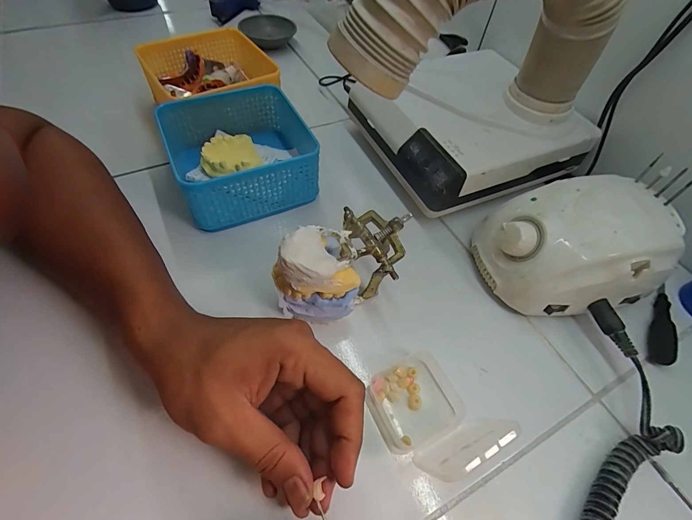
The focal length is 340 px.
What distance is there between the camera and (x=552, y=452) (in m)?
0.245

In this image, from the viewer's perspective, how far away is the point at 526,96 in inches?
13.37

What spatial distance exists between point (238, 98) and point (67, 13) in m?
0.403

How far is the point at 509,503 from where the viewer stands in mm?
226

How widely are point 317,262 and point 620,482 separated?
0.801 ft

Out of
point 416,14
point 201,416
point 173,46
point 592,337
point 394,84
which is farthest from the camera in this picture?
point 173,46

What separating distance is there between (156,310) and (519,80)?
0.383 meters

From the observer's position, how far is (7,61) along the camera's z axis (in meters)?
0.484

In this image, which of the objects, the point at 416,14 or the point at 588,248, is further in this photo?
the point at 588,248

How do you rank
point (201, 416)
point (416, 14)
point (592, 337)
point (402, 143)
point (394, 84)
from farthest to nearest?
point (402, 143), point (592, 337), point (394, 84), point (416, 14), point (201, 416)

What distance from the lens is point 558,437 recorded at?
0.251m

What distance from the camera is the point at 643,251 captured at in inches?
10.23

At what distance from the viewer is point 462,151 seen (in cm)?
32.4

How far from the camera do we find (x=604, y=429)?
256 mm

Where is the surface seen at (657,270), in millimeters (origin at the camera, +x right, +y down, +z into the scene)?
(244, 8, 269)

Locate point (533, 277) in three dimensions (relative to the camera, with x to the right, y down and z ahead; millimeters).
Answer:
(150, 14, 276)

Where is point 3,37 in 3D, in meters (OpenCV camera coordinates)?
(-0.476, -0.309, 0.477)

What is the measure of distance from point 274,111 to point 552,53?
0.277m

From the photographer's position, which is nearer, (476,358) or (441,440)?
(441,440)

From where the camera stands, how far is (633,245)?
0.260 m

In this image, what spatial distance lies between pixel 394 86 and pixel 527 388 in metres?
0.249

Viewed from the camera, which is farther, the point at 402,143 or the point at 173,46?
the point at 173,46

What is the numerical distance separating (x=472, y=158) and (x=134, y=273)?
295 millimetres
